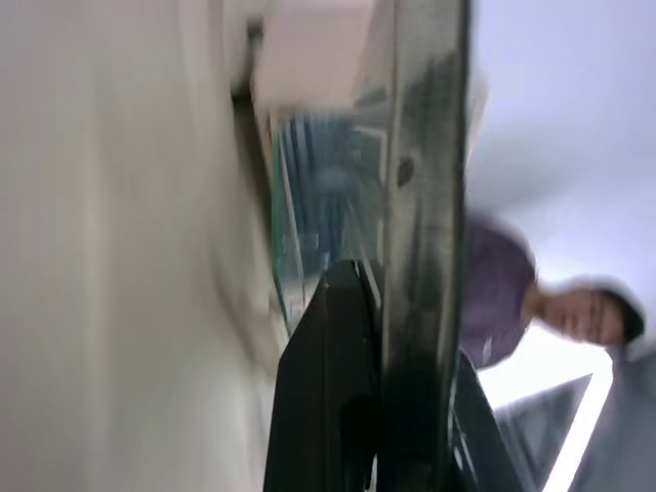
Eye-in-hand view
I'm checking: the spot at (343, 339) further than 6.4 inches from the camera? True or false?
false
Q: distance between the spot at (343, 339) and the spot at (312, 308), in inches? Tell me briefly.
Roughly 0.4 inches.
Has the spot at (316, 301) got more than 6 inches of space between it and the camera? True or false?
false
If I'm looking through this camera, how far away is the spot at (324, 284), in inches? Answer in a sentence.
It's roughly 3.0 inches from the lens.
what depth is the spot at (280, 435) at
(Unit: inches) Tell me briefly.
Approximately 2.3 inches.
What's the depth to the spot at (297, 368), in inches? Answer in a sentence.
The spot at (297, 368) sits about 2.5 inches away.
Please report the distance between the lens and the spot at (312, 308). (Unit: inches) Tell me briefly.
Somewhere near 2.9 inches.
